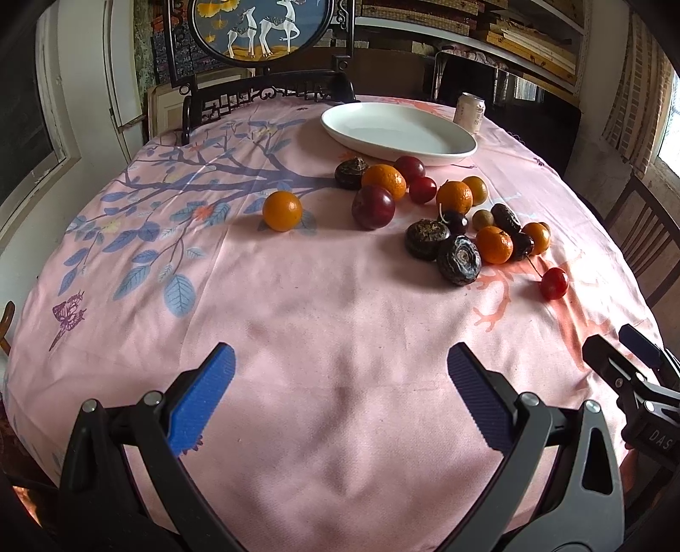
Query: Depth difference? point (285, 112) vs. point (228, 190).
A. 211.3 centimetres
B. 21.2 centimetres
C. 98.1 centimetres
D. 45.6 centimetres
Result: B.
Query: Depth difference? point (466, 89) vs. point (225, 276).
A. 199.2 centimetres
B. 527.1 centimetres
C. 324.0 centimetres
D. 857.4 centimetres
Result: A.
Query: Depth difference? point (198, 139) vs. point (390, 203).
A. 18.3 centimetres
B. 26.1 centimetres
C. 37.1 centimetres
Result: A.
Query: Quick one: depth of point (447, 172)?
A. 32.8 centimetres
B. 54.4 centimetres
Result: A.
Query: How far is point (466, 89) away from point (225, 276)?
A. 322.7 centimetres
B. 98.4 centimetres
C. 178.2 centimetres
Result: A.
